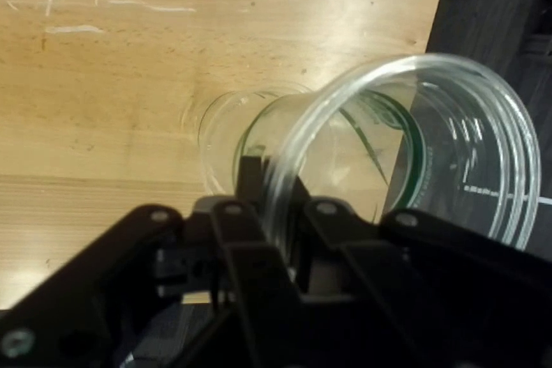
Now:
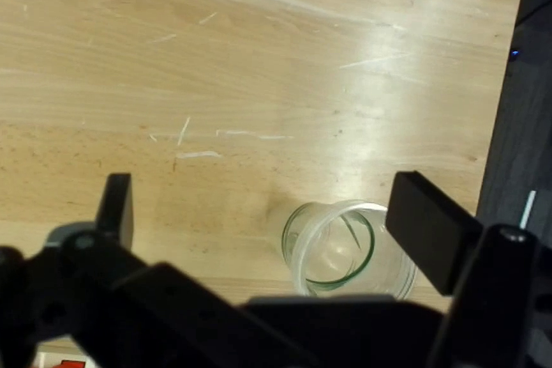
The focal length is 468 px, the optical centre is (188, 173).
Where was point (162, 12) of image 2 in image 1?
out of view
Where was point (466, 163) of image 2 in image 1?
[404, 47]
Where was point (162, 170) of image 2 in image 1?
[28, 49]
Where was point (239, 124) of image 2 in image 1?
out of view
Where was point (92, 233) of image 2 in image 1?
on the gripper
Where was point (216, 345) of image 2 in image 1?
on the gripper
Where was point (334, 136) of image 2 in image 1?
[245, 10]
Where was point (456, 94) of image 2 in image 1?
out of view
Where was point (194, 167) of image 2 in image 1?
[70, 45]
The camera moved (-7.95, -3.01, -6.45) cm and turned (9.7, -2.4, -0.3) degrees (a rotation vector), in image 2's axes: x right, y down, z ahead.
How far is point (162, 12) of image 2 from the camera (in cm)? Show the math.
In image 1: out of view, so can't triangulate
Depth ≈ 40.6 cm
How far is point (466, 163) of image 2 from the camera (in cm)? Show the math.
In image 1: (404, 47)
Lens distortion: small
Without the rotation = (404, 47) rotated by (-9.7, 2.4, 0.3) degrees = (422, 129)
Shift in x = 422 - 466 = -44 px
Pixels from centre = 422 - 188 = 234 px
Depth = (focal length × move right - pixels from centre × move ahead) / shift = (468 × (-7.95) - 234 × (-6.45)) / (-44) = (-3720.6 - (-1509.3)) / (-44) = -2211.3 / (-44) = 50.3 cm
